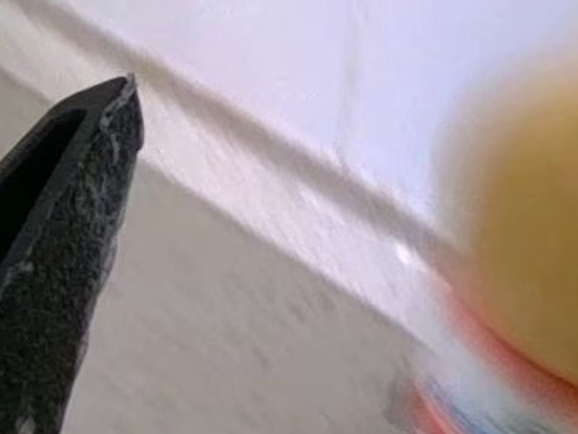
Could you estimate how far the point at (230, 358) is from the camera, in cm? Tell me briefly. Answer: Looking through the camera, the point at (230, 358) is about 32.3 centimetres away.
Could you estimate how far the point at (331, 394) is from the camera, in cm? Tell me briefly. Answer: Looking through the camera, the point at (331, 394) is about 31.7 centimetres away.
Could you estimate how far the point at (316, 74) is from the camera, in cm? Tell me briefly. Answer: Looking through the camera, the point at (316, 74) is about 28.6 centimetres away.
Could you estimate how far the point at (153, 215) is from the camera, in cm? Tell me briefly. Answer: Looking through the camera, the point at (153, 215) is about 35.6 centimetres away.
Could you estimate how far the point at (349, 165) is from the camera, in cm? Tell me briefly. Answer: Looking through the camera, the point at (349, 165) is about 30.4 centimetres away.
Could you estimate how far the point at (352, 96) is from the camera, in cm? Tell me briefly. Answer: Looking through the camera, the point at (352, 96) is about 28.4 centimetres away.
